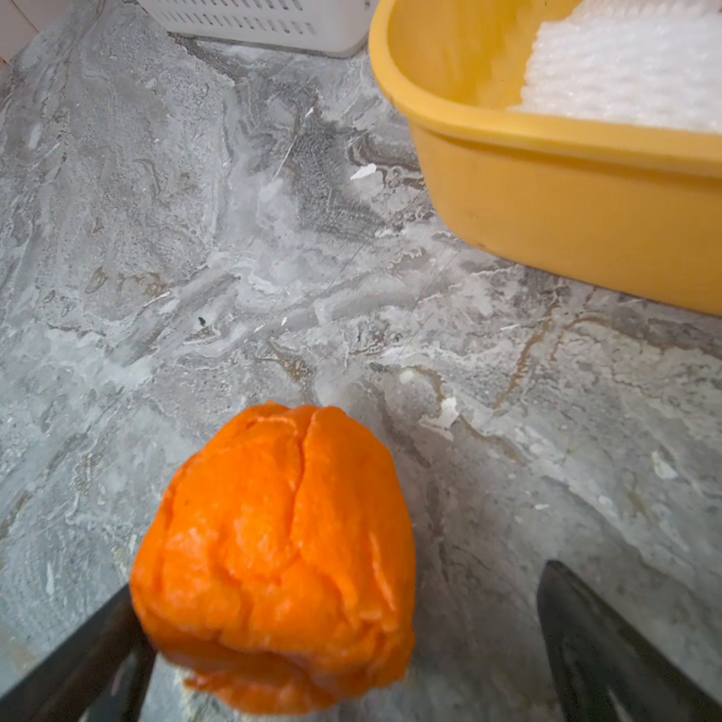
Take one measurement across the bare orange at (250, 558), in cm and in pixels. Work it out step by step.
Physical span ~ 5.4 cm
Edges: (136, 558), (414, 558)
Span in the image = 414 - 136 = 278 px
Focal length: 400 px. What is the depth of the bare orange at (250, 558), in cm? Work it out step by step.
Distance from the camera = focal length * physical span / span in the image = 400 * 5.4 / 278 = 7.8 cm
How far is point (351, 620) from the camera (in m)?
0.07
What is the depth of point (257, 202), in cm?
21.0
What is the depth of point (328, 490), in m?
0.08
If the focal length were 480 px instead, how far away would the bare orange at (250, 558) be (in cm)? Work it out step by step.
Distance from the camera = focal length * physical span / span in the image = 480 * 5.4 / 278 = 9.3 cm
